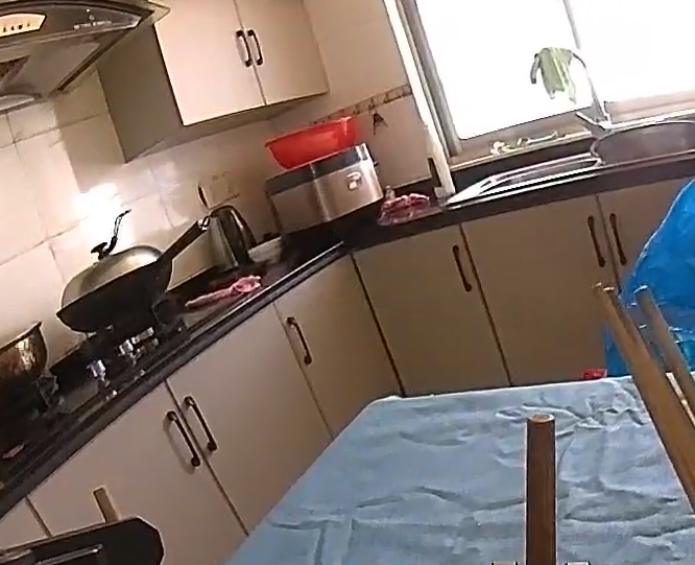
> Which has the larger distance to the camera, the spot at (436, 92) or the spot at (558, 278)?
spot at (436, 92)
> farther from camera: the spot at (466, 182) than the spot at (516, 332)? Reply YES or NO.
YES
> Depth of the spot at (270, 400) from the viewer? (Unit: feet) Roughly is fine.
5
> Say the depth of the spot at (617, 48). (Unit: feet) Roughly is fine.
6
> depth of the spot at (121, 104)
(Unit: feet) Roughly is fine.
6
